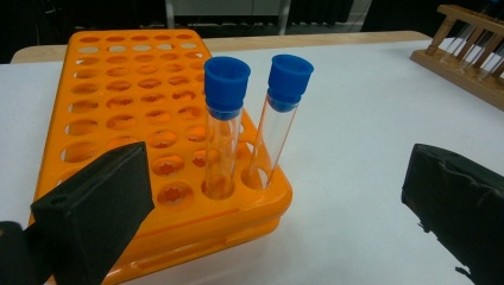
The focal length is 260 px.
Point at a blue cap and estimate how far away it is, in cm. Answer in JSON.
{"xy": [226, 70], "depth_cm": 9.3}
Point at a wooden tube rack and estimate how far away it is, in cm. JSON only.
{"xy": [474, 78], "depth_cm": 37.1}
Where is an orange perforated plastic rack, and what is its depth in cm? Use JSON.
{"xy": [130, 97], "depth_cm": 18.9}
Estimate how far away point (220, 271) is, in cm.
15.3
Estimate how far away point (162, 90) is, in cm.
19.9
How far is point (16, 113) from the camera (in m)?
0.23
